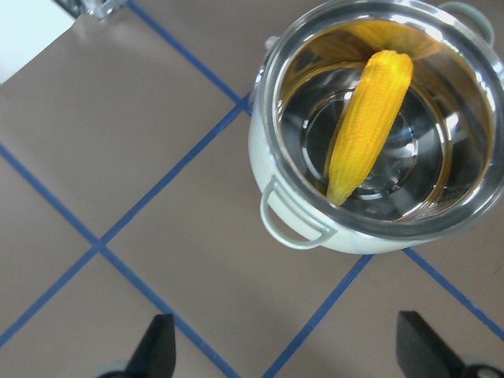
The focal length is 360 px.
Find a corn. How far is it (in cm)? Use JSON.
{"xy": [370, 114], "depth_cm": 37.1}
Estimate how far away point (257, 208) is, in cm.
43.8
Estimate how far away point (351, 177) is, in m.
0.36
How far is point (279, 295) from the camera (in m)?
0.42
